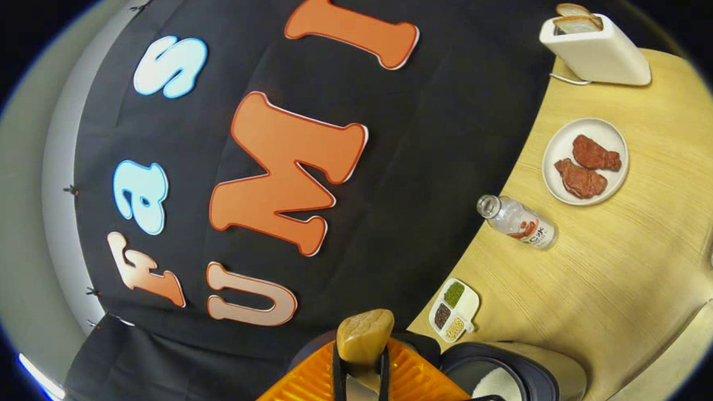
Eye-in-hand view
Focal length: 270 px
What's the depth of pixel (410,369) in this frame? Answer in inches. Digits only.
3.5
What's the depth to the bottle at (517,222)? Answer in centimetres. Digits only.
36.8
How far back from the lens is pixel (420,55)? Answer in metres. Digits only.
0.500
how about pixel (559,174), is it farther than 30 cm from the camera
Yes.
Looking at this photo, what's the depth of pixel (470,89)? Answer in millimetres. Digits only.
536
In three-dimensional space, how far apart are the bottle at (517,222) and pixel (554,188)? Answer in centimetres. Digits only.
16.6
